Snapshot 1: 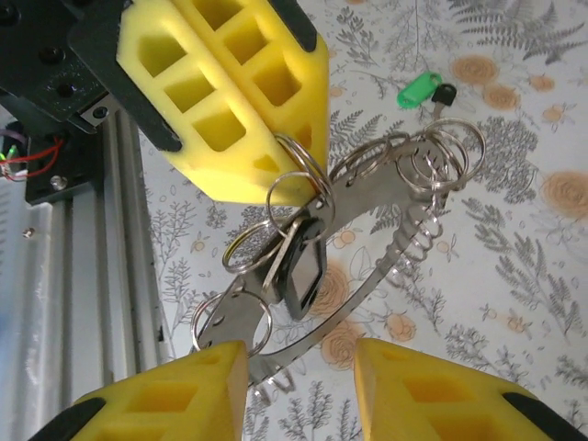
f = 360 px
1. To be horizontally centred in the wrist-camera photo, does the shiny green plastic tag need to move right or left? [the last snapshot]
left
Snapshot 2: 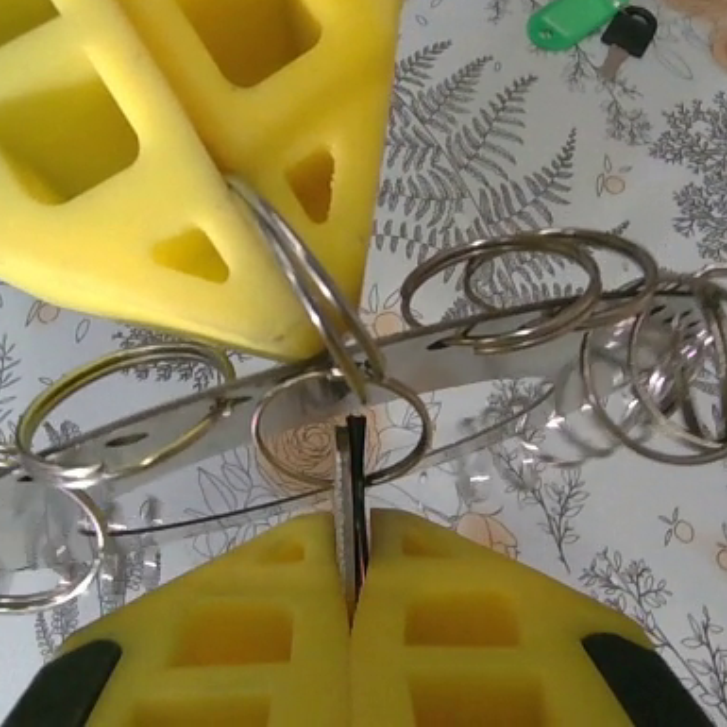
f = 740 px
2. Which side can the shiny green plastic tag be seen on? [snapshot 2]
right
